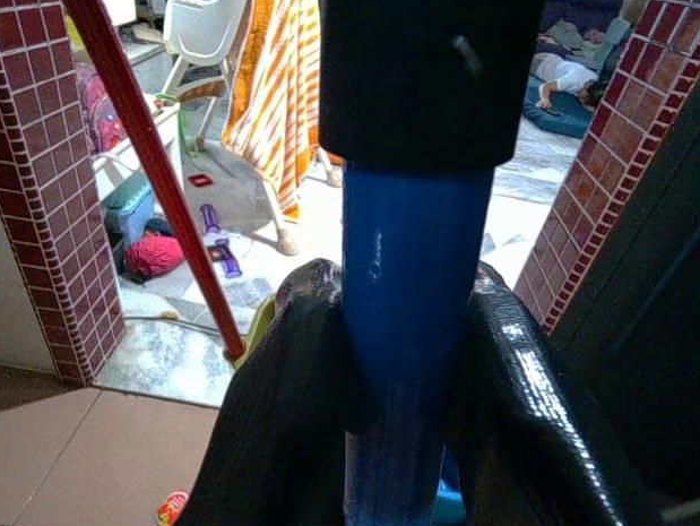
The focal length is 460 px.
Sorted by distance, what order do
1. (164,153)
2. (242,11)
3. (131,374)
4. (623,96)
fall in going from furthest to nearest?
(242,11) → (131,374) → (623,96) → (164,153)

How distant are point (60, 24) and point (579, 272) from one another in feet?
2.98

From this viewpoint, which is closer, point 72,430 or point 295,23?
point 72,430

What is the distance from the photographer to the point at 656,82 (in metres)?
0.59

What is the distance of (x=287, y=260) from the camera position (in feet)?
4.59

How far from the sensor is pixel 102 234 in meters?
0.94

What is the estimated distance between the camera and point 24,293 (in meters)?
0.84

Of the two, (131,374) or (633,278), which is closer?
(633,278)

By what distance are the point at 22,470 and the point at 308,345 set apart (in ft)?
3.42

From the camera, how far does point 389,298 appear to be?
6.2cm

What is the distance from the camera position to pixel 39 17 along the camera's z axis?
0.66m

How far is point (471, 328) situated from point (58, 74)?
34.25 inches

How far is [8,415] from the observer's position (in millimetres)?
906

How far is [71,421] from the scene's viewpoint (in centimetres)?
91.6

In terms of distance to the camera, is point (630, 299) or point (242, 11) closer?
point (630, 299)

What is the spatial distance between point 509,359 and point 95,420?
3.477ft

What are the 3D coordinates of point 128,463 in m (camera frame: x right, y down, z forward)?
(-0.420, 0.380, 0.873)

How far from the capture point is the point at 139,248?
1.24 meters

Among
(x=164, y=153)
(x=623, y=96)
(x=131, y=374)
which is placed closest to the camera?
(x=164, y=153)

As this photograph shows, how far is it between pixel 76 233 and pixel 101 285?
0.15 meters

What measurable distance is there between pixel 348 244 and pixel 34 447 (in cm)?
106.3

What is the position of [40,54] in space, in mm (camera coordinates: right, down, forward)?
(-463, -311, 677)

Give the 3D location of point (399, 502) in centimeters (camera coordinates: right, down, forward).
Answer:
(1.0, 4.8, 9.2)
